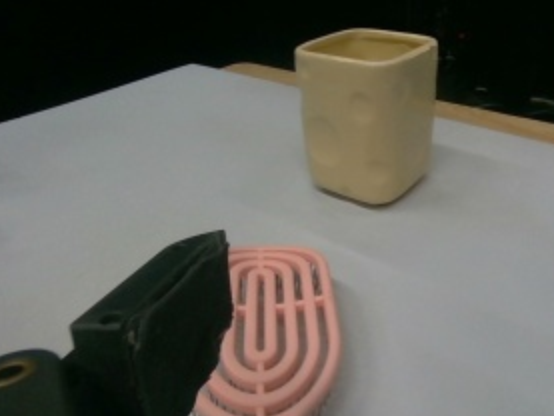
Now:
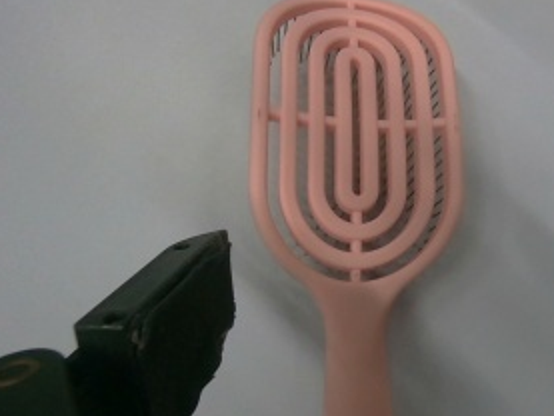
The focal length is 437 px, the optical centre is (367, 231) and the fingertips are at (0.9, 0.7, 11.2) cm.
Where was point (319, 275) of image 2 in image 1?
out of view
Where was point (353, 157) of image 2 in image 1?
[257, 329]
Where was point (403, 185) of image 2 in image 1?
[295, 340]
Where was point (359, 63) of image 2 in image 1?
[263, 276]
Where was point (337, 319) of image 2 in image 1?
out of view
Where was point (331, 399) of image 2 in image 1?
out of view
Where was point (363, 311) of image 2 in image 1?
out of view
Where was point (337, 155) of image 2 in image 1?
[245, 328]
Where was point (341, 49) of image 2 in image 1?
[251, 269]
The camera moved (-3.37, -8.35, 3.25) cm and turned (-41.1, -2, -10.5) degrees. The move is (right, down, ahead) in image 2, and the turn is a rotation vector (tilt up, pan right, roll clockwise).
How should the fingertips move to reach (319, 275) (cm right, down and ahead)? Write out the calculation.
Same point in image 1: out of view, so can't triangulate
Depth ~ 14.8 cm
Right of the camera = (x - centre x) * depth / focal length = (319 - 367) * 14.8 / 437 = -1.6 cm
Down from the camera = (y - centre y) * depth / focal length = (275 - 231) * 14.8 / 437 = 1.5 cm
Offset = (right, down, depth) - fingertips = (-1.6, 1.5, 14.8) - (0.9, 0.7, 11.2) = (-2.5, 0.8, 3.6) cm
Between the fingers? no
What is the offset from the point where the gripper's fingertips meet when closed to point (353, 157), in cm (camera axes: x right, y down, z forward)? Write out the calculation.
Same point in image 1: (257, 329)
Lens distortion: small
Without the rotation = (257, 329) rotated by (41.1, 2, 10.5) degrees = (275, -28)
Parallax in y = -28 - 157 = -185 px
Pixels from centre = -28 - 231 = -259 px
Depth = (focal length * move down - pixels from centre * move ahead) / parallax = (437 * (-8.35) - (-259) * 3.25) / (-185) = (-3648.95 - (-841.75)) / (-185) = -2807.2 / (-185) = 15.2 cm
Right of the camera = (x - centre x) * depth / focal length = (353 - 367) * 15.2 / 437 = -0.5 cm
Down from the camera = (y - centre y) * depth / focal length = (157 - 231) * 15.2 / 437 = -2.6 cm
Offset = (right, down, depth) - fingertips = (-0.5, -2.6, 15.2) - (0.9, 0.7, 11.2) = (-1.4, -3.3, 4.0) cm
Between the fingers? no
